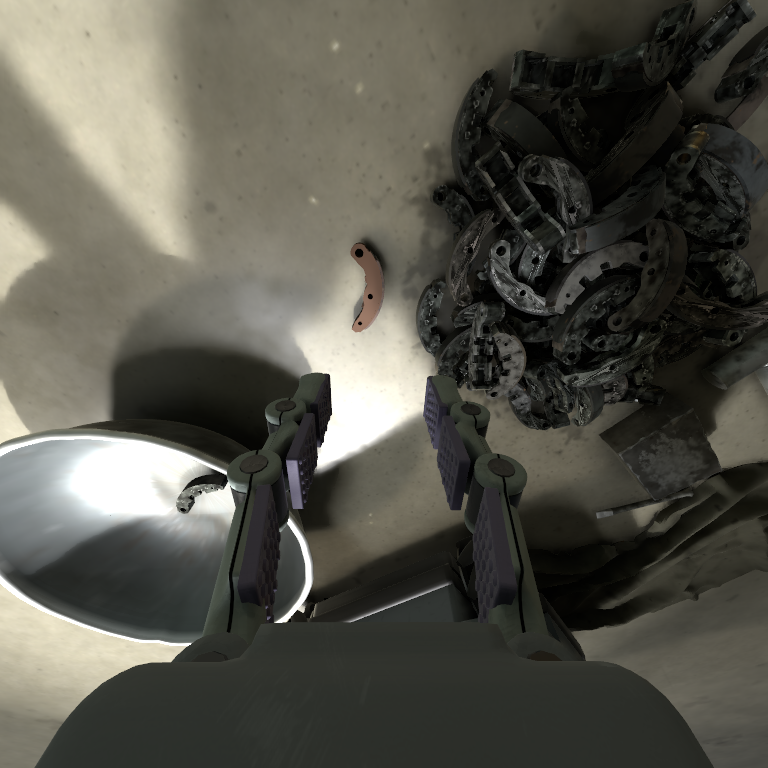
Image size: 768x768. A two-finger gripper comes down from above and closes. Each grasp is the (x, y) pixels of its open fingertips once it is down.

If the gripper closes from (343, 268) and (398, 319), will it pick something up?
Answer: Yes

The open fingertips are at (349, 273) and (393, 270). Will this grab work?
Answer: Yes

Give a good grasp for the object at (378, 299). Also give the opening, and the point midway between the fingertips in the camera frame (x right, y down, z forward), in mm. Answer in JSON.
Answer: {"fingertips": [[353, 288], [394, 288]], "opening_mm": 41, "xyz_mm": [-10, -97, 323]}

